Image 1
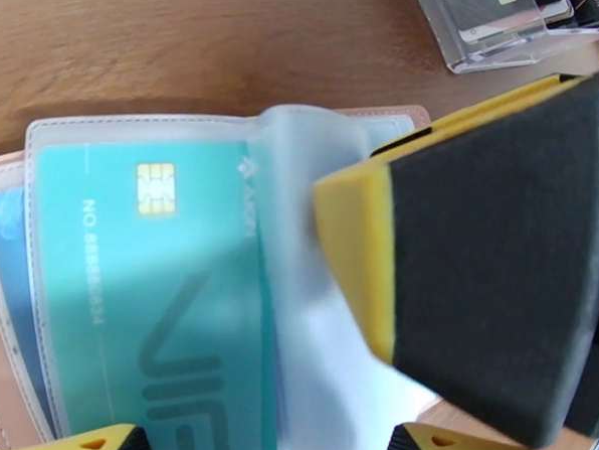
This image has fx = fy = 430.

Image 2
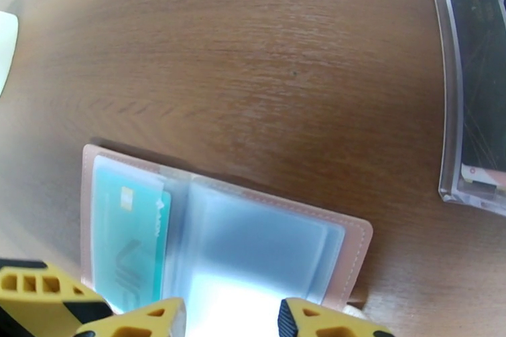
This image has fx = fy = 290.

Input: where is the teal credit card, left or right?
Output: Left
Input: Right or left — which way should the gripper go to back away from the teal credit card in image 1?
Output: Right
